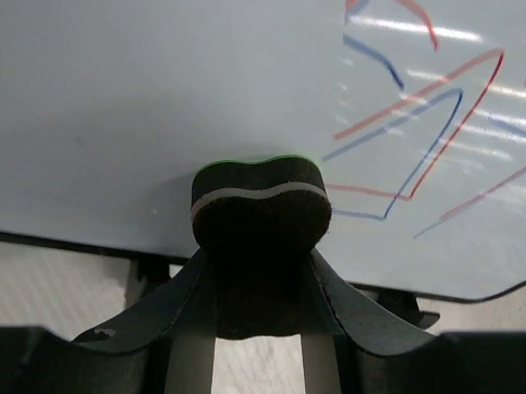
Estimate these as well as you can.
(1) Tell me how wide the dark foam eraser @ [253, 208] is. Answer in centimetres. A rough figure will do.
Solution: 3 centimetres.
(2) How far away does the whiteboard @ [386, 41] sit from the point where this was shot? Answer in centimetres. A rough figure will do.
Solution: 10 centimetres.
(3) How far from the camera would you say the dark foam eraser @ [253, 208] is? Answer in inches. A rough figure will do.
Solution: 5 inches.
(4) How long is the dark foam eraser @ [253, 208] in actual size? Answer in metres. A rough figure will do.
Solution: 0.04 metres.
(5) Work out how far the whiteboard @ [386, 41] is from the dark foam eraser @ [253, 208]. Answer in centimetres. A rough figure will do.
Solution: 5 centimetres.
